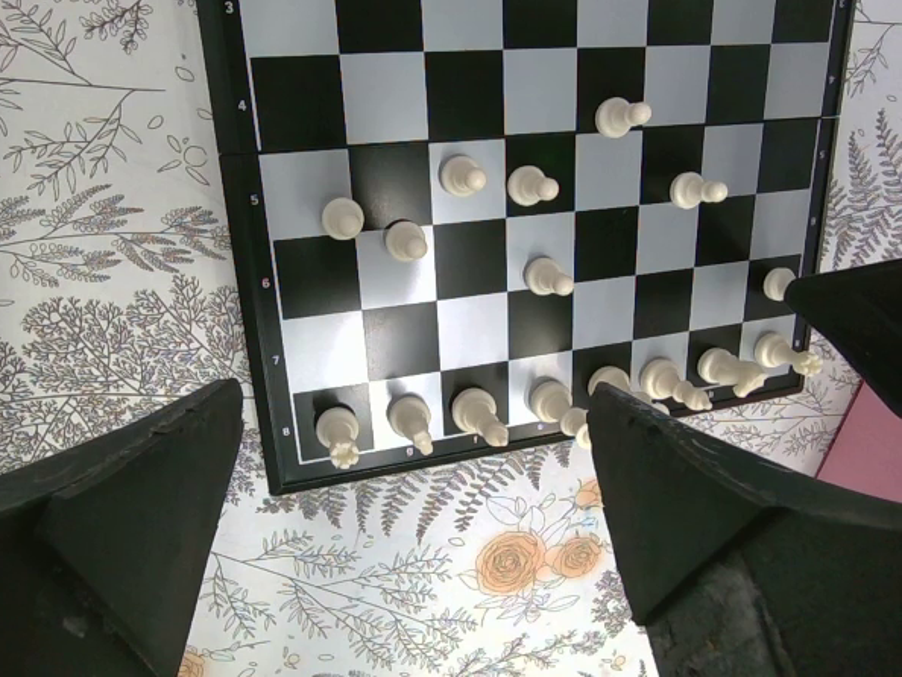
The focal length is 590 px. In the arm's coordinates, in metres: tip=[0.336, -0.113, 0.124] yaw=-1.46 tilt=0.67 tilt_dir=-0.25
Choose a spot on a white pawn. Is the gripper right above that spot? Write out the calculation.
White pawn: at (617, 114)
Going straight down, the gripper lands at: (348, 309)
Error right in the picture ≈ 0.108 m
Error up in the picture ≈ 0.079 m
Picture right, in the arm's axes = (cos(yaw), sin(yaw)) = (cos(-1.46), sin(-1.46)) = (0.111, -0.994)
Picture up, in the arm's axes = (-sin(yaw), cos(yaw)) = (0.994, 0.111)
Move = error right × picture right + error up × picture up = 0.108 × (0.111, -0.994) + 0.079 × (0.994, 0.111) = (0.091, -0.099) m
New position = tip + move = (0.336, -0.113) + (0.091, -0.099) = (0.427, -0.212) m
Distance to move = √(0.091² + (-0.099)²) = 0.134 m
Lined up (within 0.02 m)? 0.134 ≥ 0.02, so no
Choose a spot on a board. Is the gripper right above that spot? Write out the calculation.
Board: at (363, 66)
Going straight down, the gripper lands at: (348, 309)
Error right in the picture ≈ 0.006 m
Error up in the picture ≈ 0.092 m
Picture right, in the arm's axes = (cos(yaw), sin(yaw)) = (cos(-1.46), sin(-1.46)) = (0.111, -0.994)
Picture up, in the arm's axes = (-sin(yaw), cos(yaw)) = (0.994, 0.111)
Move = error right × picture right + error up × picture up = 0.006 × (0.111, -0.994) + 0.092 × (0.994, 0.111) = (0.092, 0.004) m
New position = tip + move = (0.336, -0.113) + (0.092, 0.004) = (0.428, -0.109) m
Distance to move = √(0.092² + 0.004²) = 0.092 m
Lined up (within 0.02 m)? 0.092 ≥ 0.02, so no
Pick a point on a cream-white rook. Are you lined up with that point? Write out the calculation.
Cream-white rook: at (462, 175)
Going straight down, the gripper lands at: (348, 309)
Error right in the picture ≈ 0.042 m
Error up in the picture ≈ 0.053 m
Picture right, in the arm's axes = (cos(yaw), sin(yaw)) = (cos(-1.46), sin(-1.46)) = (0.111, -0.994)
Picture up, in the arm's axes = (-sin(yaw), cos(yaw)) = (0.994, 0.111)
Move = error right × picture right + error up × picture up = 0.042 × (0.111, -0.994) + 0.053 × (0.994, 0.111) = (0.057, -0.036) m
New position = tip + move = (0.336, -0.113) + (0.057, -0.036) = (0.393, -0.149) m
Distance to move = √(0.057² + (-0.036)²) = 0.067 m
Lined up (within 0.02 m)? 0.067 ≥ 0.02, so no
